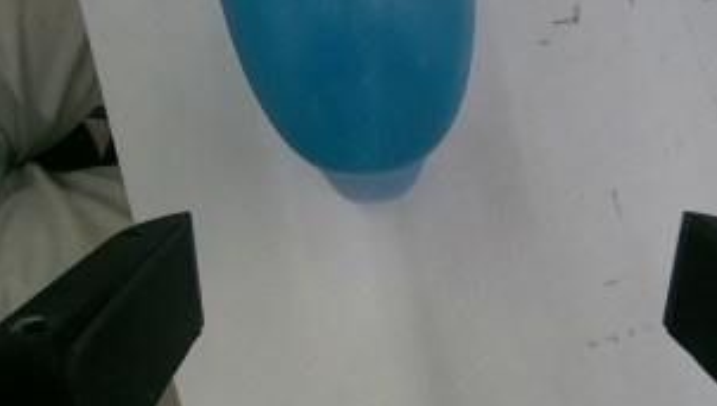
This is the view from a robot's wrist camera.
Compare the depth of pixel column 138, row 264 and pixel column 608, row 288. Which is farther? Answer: pixel column 608, row 288
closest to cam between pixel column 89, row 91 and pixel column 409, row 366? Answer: pixel column 409, row 366
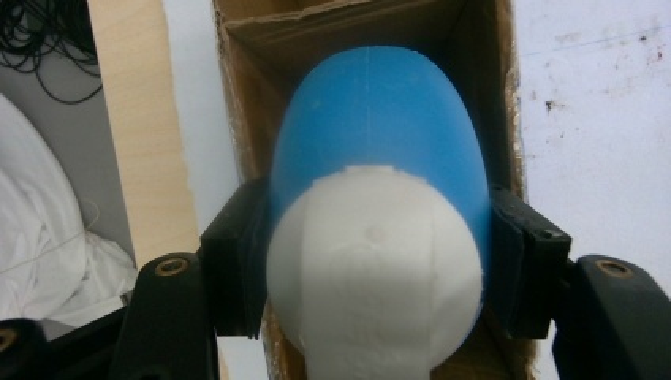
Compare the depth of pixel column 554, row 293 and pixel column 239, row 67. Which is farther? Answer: pixel column 239, row 67
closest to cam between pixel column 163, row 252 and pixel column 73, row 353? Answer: pixel column 73, row 353
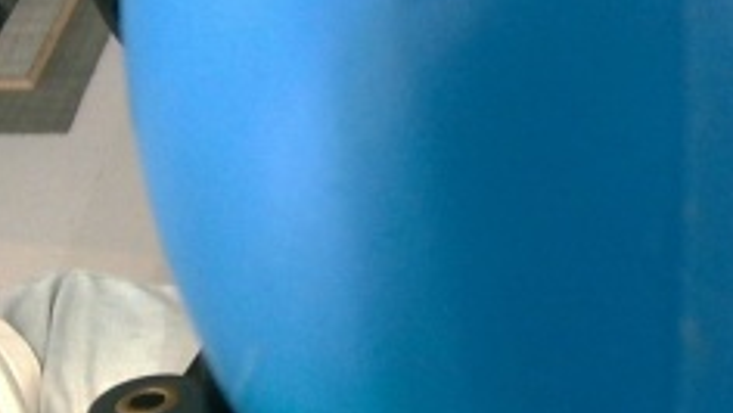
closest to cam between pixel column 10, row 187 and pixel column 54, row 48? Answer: pixel column 10, row 187
